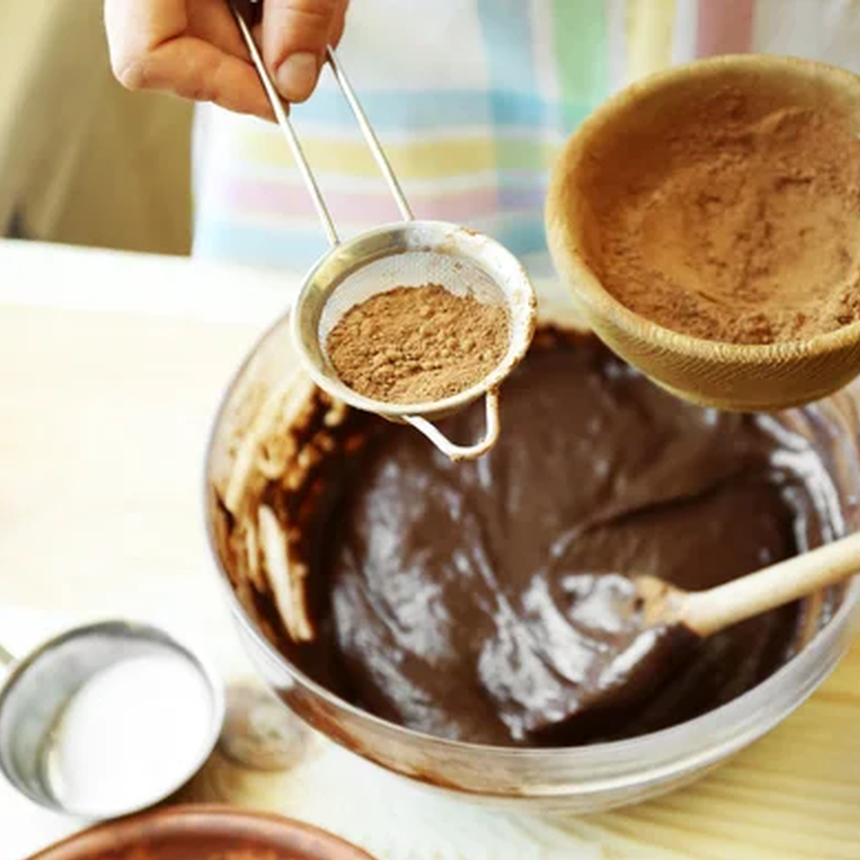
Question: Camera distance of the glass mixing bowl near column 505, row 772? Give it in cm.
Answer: 62.6

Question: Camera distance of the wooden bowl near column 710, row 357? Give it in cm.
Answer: 58.6

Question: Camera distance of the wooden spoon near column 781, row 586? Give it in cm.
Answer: 64.8

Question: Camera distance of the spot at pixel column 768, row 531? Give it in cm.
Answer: 72.6

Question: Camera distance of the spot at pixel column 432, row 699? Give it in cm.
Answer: 68.4

